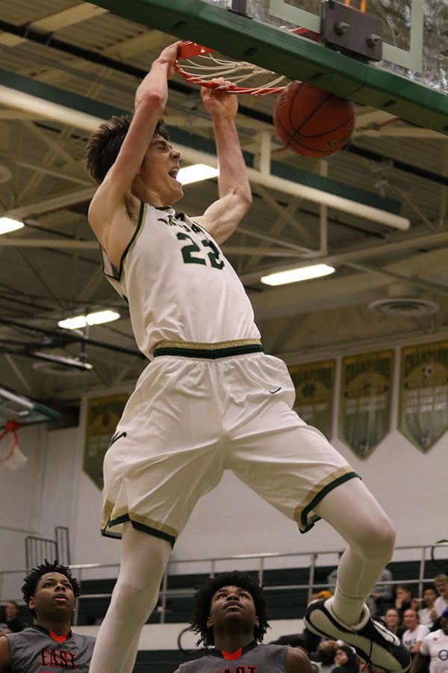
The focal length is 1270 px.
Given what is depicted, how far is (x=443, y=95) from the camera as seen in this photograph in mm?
5352

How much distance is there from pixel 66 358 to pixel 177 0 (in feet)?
49.4

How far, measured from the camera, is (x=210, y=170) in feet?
43.0

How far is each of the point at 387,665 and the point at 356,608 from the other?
1.03 ft

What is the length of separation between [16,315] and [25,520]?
217 inches

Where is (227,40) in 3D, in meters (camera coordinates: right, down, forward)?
(0.01, -1.12, 4.81)

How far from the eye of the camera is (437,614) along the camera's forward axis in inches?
540

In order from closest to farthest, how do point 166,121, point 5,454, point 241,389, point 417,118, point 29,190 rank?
point 241,389, point 417,118, point 166,121, point 29,190, point 5,454

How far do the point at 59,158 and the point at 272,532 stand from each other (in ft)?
26.0

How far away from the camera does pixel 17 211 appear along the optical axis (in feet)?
52.0

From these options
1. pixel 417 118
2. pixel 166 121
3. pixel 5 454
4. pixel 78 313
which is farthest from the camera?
pixel 5 454

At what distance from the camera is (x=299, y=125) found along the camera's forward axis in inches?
215

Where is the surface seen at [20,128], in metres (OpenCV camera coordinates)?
(-2.37, -2.41, 14.77)

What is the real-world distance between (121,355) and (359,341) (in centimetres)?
461

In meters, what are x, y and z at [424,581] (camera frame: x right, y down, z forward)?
(2.49, 3.03, 15.71)

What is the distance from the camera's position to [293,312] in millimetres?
19438

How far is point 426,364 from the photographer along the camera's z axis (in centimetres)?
1967

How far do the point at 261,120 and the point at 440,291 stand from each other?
15.6 ft

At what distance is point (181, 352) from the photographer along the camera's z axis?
4504 millimetres

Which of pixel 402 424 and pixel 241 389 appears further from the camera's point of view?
pixel 402 424

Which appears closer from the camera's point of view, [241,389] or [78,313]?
[241,389]

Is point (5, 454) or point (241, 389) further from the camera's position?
point (5, 454)

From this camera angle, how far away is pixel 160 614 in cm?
1955
